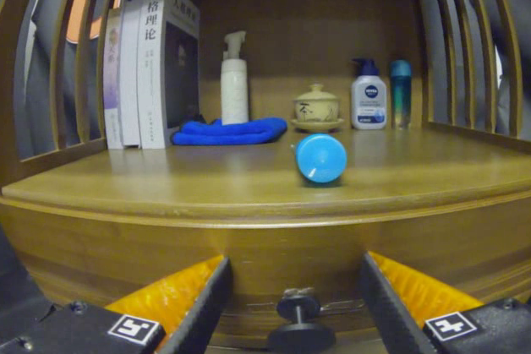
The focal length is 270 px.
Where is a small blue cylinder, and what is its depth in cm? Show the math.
Pixel: (319, 149)
Edges: (296, 158), (346, 158)
Size in pixels = 346 − 296 = 50 px
Real size ≈ 3.1 cm
Depth = focal length × real size / size in pixels = 270 × 3.1 / 50 = 16.7 cm
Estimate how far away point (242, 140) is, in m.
0.333
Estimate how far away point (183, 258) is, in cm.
13.4
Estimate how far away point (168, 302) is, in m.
0.086
